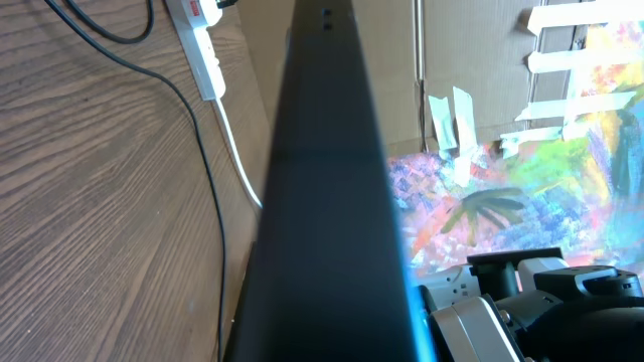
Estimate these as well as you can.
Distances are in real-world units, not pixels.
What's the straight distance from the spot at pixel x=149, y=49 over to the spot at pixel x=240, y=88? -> Straight line: 34.1 centimeters.
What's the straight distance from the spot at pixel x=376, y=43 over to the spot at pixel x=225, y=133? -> Straight line: 50.0 centimeters.
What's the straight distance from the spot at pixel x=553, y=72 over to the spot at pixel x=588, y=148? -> Straight line: 31.1 centimeters.
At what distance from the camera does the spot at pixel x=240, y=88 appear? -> It's roughly 70.7 centimeters from the lens.
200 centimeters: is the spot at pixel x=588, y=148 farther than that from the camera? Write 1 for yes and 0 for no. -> 0
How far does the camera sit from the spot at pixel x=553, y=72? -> I'd estimate 90.3 centimeters.
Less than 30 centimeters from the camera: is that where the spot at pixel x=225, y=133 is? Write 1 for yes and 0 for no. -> 0
